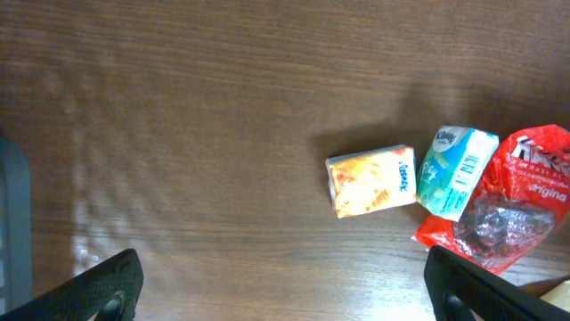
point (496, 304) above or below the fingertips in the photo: Below.
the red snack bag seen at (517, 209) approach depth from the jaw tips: 13.7 cm.
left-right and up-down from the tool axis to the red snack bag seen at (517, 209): 20.5 cm to the right / 7.7 cm down.
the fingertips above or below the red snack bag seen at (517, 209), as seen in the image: Below.
